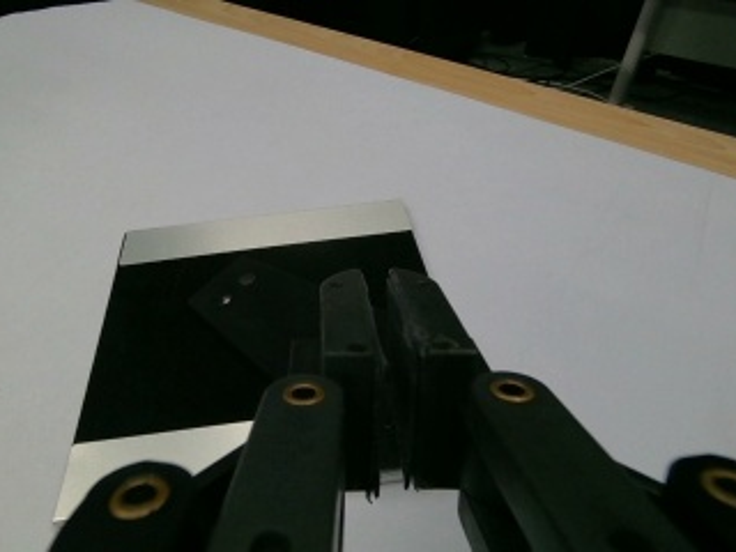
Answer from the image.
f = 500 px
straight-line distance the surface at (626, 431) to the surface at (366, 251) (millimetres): 142
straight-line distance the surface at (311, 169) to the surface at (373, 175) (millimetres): 41
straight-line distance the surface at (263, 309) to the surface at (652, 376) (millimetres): 175
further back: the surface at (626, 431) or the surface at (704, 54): surface at (704, 54)
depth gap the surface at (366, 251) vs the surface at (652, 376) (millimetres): 46
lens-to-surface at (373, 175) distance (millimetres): 320
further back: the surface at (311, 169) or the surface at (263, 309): surface at (311, 169)
